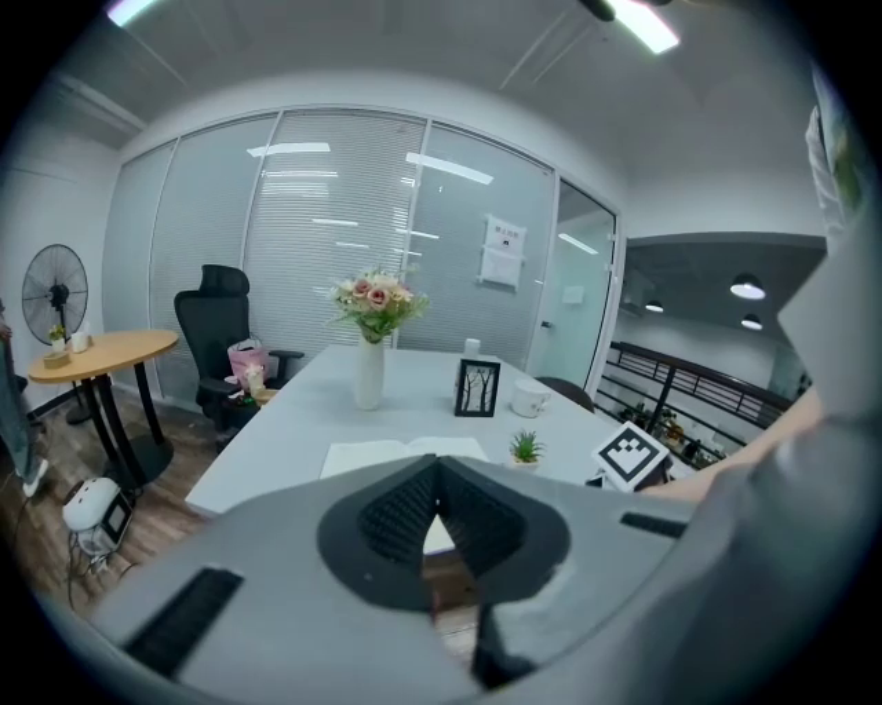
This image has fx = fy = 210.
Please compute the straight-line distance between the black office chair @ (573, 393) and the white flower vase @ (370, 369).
My estimate is 1263mm.
